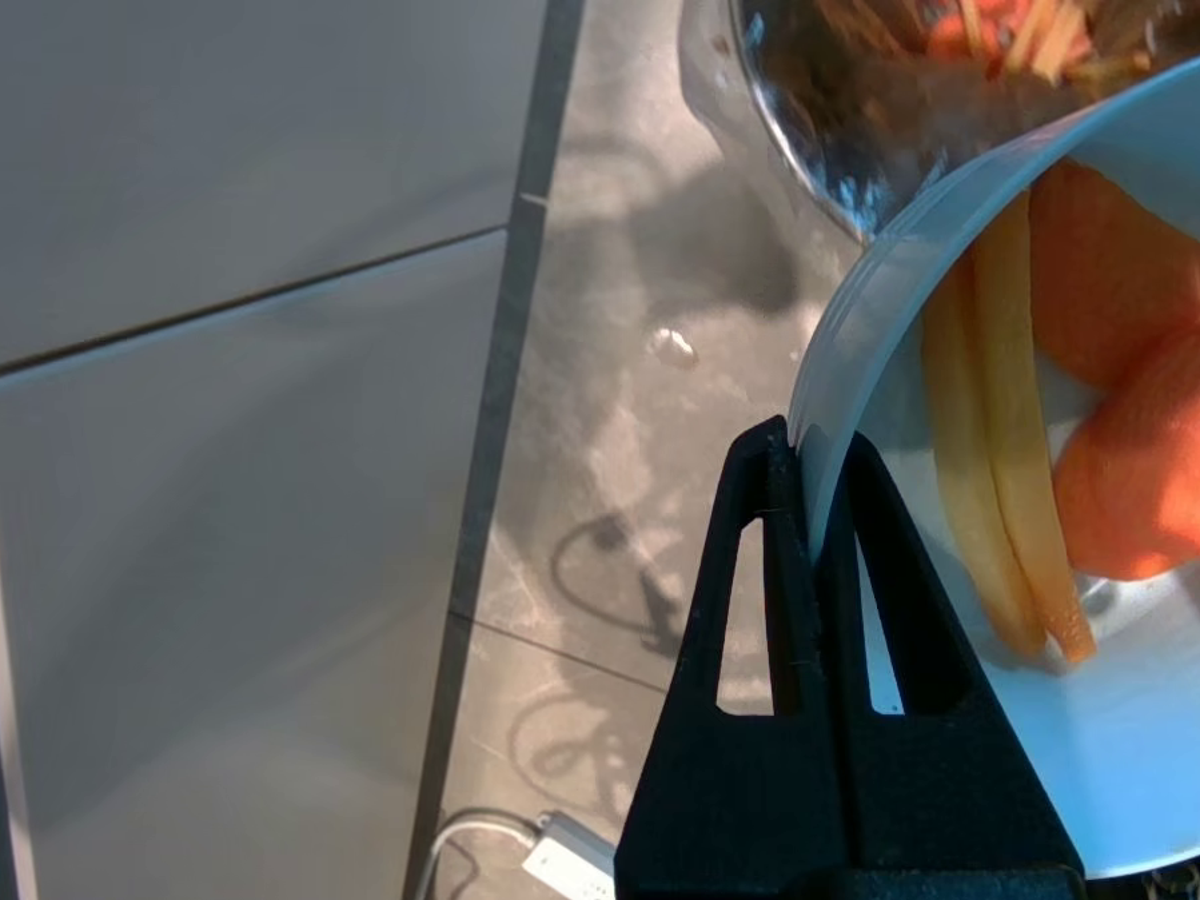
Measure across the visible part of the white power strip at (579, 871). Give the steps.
Actual size ~ 6.5 cm
Edges: (565, 895), (602, 838)
Size in pixels = sqrt((602 - 565)**2 + (895 - 838)**2) = 68 px
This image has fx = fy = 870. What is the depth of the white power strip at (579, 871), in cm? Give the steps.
Distance = focal length * actual size / size in pixels = 870 * 6.5 / 68 = 83.2 cm
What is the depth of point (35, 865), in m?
0.294
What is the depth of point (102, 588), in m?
0.283
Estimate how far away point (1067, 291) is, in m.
0.136
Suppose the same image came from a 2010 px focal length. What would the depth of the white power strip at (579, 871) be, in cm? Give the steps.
Distance = focal length * actual size / size in pixels = 2010 * 6.5 / 68 = 192.1 cm
